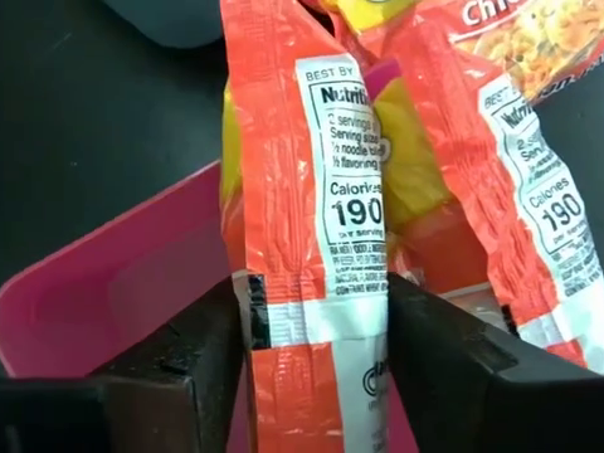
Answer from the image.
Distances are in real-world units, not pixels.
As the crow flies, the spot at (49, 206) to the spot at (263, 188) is 17 cm.
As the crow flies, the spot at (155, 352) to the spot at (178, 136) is 16 cm.
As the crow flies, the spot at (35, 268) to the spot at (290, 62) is 11 cm.
